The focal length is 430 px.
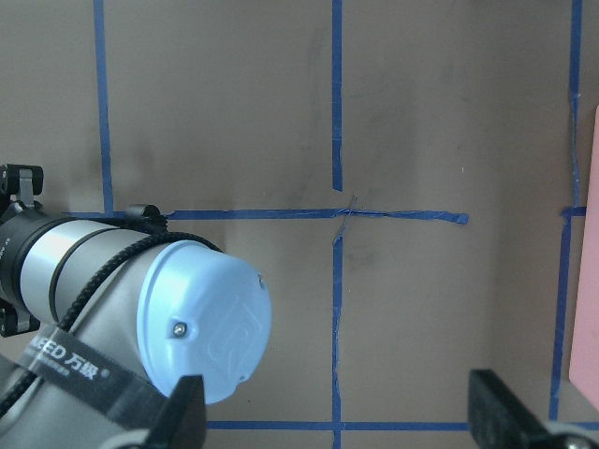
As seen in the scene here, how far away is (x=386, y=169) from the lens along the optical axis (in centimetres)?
44.5

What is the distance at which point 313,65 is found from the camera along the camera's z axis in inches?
17.10

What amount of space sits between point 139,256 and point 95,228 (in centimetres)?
6.1

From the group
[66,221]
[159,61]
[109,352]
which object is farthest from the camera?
[159,61]

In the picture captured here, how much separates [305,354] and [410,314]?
0.121 metres

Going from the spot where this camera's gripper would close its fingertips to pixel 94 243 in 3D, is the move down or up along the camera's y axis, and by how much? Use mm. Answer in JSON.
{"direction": "up", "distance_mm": 47}

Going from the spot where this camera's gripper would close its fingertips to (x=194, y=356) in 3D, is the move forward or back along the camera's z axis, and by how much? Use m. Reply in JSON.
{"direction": "forward", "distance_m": 0.052}

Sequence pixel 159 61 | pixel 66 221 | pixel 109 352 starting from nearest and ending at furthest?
pixel 109 352 < pixel 66 221 < pixel 159 61

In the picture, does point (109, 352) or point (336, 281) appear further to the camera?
point (336, 281)

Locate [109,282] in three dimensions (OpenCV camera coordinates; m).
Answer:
(-0.099, 0.029, 0.226)

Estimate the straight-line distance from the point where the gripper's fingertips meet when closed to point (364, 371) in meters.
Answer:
0.335

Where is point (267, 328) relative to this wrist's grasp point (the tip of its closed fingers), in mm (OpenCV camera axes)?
(-32, 2, 92)

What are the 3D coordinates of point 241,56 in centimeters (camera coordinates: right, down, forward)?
(-5.9, -17.0, 43.6)

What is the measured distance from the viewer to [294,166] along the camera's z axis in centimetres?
44.8

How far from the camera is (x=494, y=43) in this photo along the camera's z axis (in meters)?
0.425

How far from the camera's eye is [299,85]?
43.7 cm

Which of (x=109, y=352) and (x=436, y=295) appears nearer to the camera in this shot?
(x=109, y=352)

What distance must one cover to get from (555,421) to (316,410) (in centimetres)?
26.1

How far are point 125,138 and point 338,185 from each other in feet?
0.740

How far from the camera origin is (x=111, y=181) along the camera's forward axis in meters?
0.456

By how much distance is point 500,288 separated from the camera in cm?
45.6

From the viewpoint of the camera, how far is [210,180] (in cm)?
45.3

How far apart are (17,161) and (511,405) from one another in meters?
0.506

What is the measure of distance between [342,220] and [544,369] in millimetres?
272

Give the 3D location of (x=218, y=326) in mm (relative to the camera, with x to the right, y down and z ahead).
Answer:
(-42, 52, 222)

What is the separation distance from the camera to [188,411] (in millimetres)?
126

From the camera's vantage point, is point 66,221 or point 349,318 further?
point 349,318
